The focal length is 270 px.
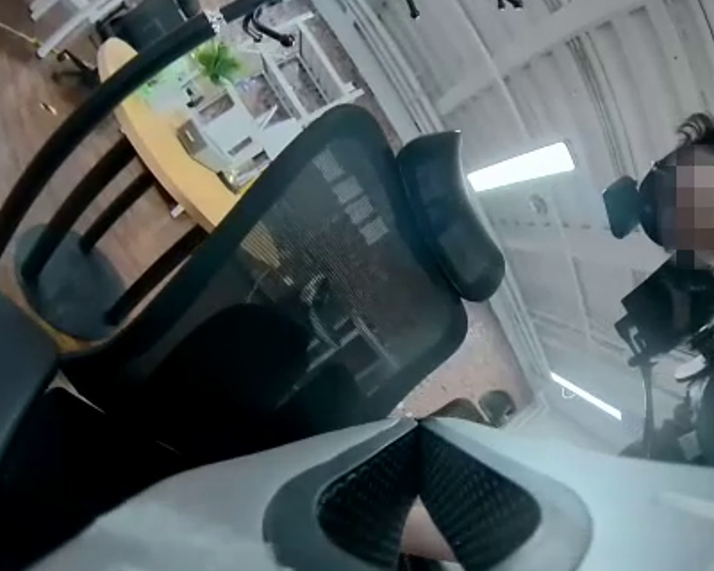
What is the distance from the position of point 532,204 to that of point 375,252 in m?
2.003

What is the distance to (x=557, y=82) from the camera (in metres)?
1.330

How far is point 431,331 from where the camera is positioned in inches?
21.81

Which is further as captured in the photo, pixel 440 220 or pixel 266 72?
pixel 266 72

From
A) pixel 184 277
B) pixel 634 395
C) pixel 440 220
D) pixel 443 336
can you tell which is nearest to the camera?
pixel 184 277

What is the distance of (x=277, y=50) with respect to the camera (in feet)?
7.445

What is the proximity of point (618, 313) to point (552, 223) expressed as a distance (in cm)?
120.0

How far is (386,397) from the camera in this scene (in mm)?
516

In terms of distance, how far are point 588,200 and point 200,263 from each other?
263.4 centimetres

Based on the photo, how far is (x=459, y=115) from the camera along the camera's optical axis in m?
2.383

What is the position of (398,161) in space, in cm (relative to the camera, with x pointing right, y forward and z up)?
(6.0, 39.1, 19.3)

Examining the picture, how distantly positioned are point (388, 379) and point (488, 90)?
2557 mm

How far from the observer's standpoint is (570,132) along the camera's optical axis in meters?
1.496

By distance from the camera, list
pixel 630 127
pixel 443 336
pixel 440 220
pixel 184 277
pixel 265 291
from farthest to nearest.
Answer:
pixel 630 127 → pixel 443 336 → pixel 440 220 → pixel 265 291 → pixel 184 277

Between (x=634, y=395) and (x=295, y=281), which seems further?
(x=634, y=395)

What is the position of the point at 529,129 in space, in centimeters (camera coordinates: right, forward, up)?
(144.4, 183.4, 138.9)

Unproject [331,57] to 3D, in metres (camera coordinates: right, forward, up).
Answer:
(-0.404, 2.575, 2.580)

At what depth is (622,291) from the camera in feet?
5.906

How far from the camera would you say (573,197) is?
182.4 centimetres

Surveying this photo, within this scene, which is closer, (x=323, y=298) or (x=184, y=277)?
(x=184, y=277)

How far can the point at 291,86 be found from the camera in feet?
8.477

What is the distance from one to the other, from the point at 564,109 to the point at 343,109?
2182mm

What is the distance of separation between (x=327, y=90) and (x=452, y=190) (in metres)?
2.852
